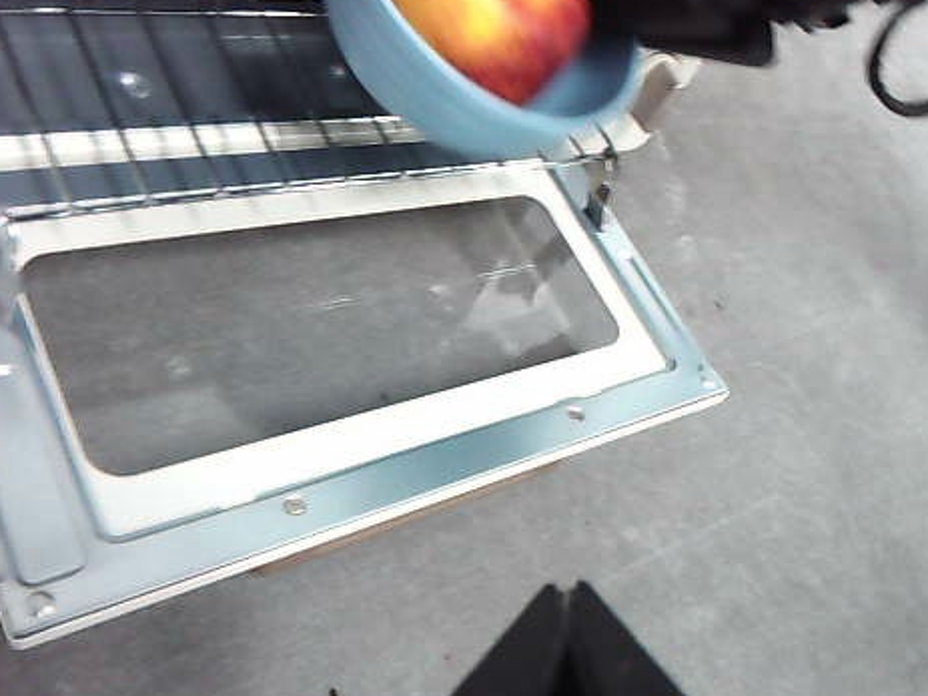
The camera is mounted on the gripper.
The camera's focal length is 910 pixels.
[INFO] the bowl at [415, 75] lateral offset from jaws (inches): left by 2.1
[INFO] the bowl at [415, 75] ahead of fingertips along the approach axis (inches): 8.7
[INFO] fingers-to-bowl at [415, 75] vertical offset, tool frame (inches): up by 2.4
